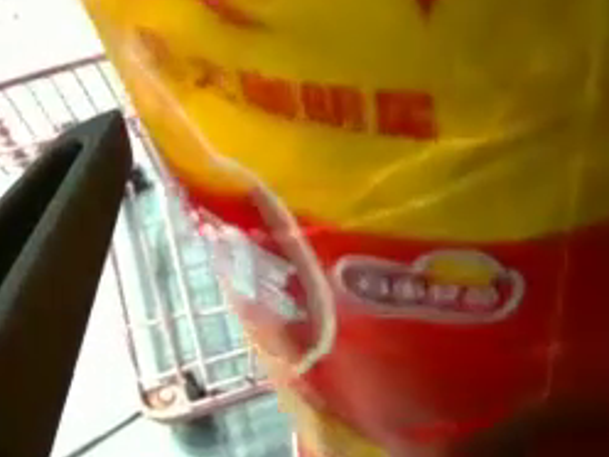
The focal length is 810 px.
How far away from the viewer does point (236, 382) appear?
1218 mm

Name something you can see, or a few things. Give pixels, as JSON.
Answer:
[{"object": "can", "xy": [575, 70]}, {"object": "wire cart", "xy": [168, 303]}]

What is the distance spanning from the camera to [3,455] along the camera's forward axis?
90 mm

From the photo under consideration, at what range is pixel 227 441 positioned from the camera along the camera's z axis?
1.23 m

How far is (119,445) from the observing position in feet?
4.11
